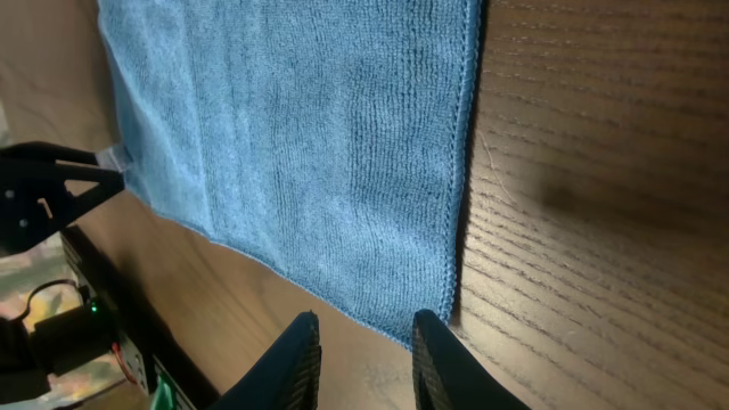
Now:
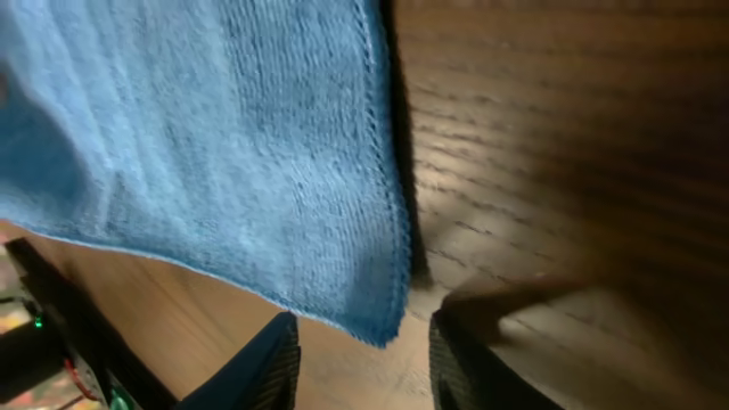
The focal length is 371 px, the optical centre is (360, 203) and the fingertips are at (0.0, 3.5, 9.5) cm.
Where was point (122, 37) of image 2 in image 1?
[252, 99]
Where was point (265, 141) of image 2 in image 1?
[364, 210]
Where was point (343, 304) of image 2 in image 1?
[398, 324]
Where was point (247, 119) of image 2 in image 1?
[354, 192]
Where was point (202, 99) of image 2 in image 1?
[312, 162]
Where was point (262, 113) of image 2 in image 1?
[367, 192]
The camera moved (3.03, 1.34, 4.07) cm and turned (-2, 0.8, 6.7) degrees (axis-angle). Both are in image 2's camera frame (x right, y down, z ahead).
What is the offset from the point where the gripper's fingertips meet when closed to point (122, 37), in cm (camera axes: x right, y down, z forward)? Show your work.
Same point in image 1: (252, 99)
Lens distortion: small
Corrected for the turn = (252, 99) rotated by (2, -0.8, -6.7) degrees = (233, 98)
Parallax in x = 233 - 122 = 111 px
Pixels from centre = 233 - 360 = -127 px
Depth = (focal length × move right - pixels from centre × move ahead) / parallax = (371 × 3.03 - (-127) × 4.07) / 111 = (1124.13 - (-516.89)) / 111 = 1641.02 / 111 = 14.8 cm
Right of the camera = (x - centre x) × depth / focal length = (122 - 360) × 14.8 / 371 = -9.5 cm
Down from the camera = (y - centre y) × depth / focal length = (37 - 203) × 14.8 / 371 = -6.6 cm
Offset = (right, down, depth) - fingertips = (-9.5, -6.6, 14.8) - (0.0, 3.5, 9.5) = (-9.5, -10.1, 5.3) cm
Between the fingers? no
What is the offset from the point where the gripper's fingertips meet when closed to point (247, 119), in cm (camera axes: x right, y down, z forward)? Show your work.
Same point in image 1: (354, 192)
Lens distortion: small
Corrected for the turn = (354, 192) rotated by (2, -0.8, -6.7) degrees = (347, 180)
Parallax in x = 347 - 247 = 100 px
Pixels from centre = 347 - 360 = -13 px
Depth = (focal length × move right - pixels from centre × move ahead) / parallax = (371 × 3.03 - (-13) × 4.07) / 100 = (1124.13 - (-52.91)) / 100 = 1177.04 / 100 = 11.8 cm
Right of the camera = (x - centre x) × depth / focal length = (247 - 360) × 11.8 / 371 = -3.6 cm
Down from the camera = (y - centre y) × depth / focal length = (119 - 203) × 11.8 / 371 = -2.7 cm
Offset = (right, down, depth) - fingertips = (-3.6, -2.7, 11.8) - (0.0, 3.5, 9.5) = (-3.6, -6.2, 2.3) cm
Between the fingers? no
